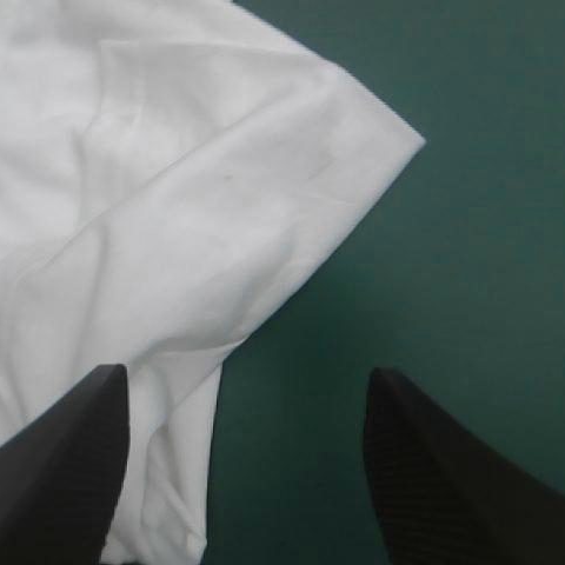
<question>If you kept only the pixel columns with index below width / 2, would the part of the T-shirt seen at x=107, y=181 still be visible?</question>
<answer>Yes</answer>
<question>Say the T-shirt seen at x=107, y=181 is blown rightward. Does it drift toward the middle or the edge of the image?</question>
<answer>The middle</answer>
